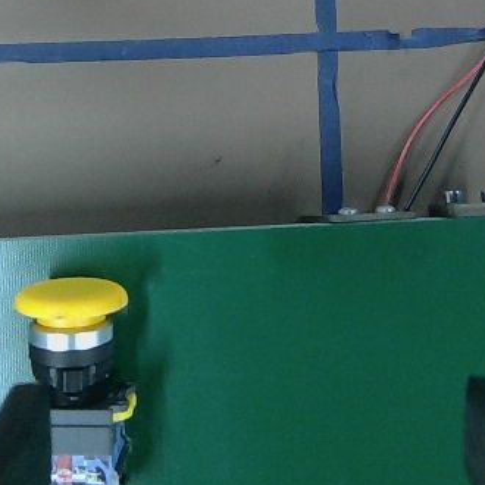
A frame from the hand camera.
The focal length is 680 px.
I want to know how far the yellow-capped button at pixel [68, 303] is from the camera.
[A] 6.6 centimetres [B] 12.6 centimetres [C] 24.0 centimetres
C
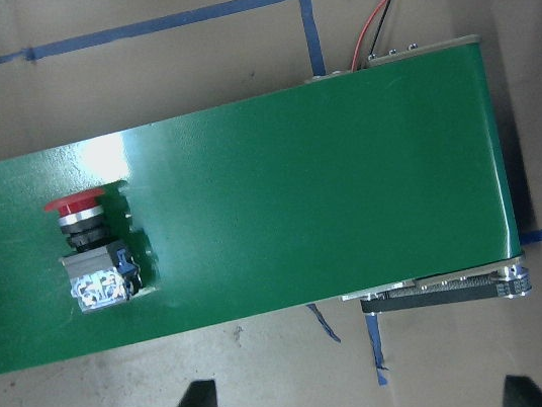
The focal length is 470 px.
I want to know how far the red cap at pixel [72, 204] is from the camera.
[A] 32.3 centimetres [B] 22.3 centimetres
A
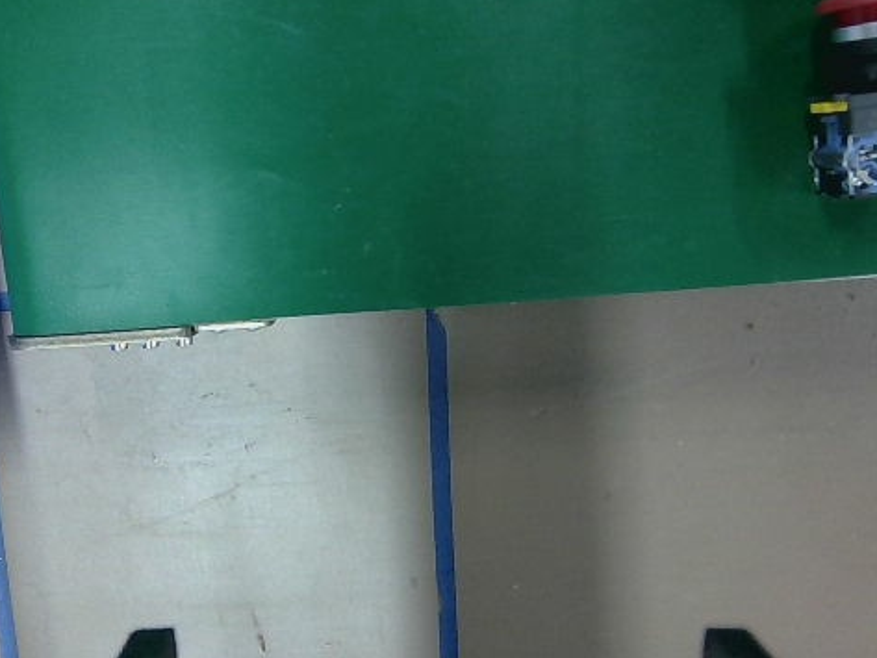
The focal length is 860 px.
I want to know how far the red cap at pixel [872, 4] is from the camera.
[A] 58.5 centimetres [B] 33.6 centimetres
B
